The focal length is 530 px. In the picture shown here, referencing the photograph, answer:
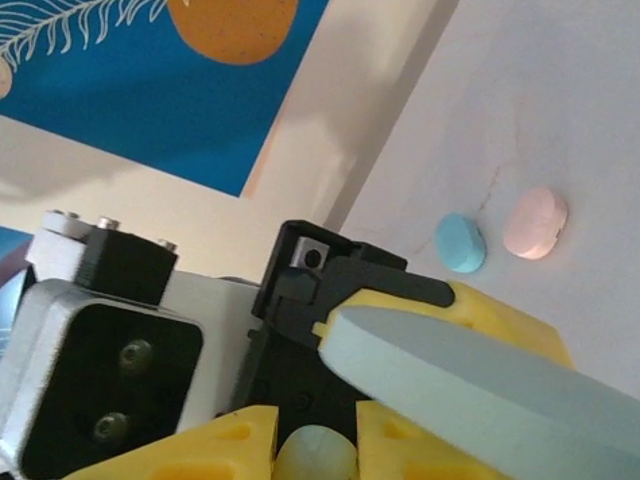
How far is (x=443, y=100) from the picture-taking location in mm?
604

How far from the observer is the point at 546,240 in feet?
1.423

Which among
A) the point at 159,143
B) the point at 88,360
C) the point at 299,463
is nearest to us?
the point at 299,463

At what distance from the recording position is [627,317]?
37.7 centimetres

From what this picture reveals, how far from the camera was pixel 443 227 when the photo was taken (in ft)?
1.682

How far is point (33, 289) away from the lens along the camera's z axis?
0.400 ft

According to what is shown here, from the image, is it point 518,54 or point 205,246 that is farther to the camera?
point 205,246

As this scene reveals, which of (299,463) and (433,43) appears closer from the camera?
(299,463)

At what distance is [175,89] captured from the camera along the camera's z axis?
0.603 meters

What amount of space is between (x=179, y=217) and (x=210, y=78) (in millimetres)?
178

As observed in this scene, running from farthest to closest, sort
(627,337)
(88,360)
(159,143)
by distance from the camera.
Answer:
(159,143) > (627,337) > (88,360)

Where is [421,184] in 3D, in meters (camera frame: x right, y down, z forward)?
(0.114, -0.063, 0.599)

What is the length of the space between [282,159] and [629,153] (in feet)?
1.334

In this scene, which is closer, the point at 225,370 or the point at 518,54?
the point at 225,370

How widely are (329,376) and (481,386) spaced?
0.333ft

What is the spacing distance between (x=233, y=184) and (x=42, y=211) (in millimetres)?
228

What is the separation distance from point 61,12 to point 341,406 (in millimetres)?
535

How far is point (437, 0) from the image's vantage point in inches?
26.82

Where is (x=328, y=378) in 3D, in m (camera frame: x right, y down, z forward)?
(0.002, 0.042, 0.162)

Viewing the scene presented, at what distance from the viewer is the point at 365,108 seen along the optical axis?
709 mm

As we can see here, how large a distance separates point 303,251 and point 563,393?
0.347ft

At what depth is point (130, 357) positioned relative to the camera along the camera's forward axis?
0.402 feet

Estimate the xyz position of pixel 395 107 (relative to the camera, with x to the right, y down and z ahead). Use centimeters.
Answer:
(10.0, -17.7, 70.3)
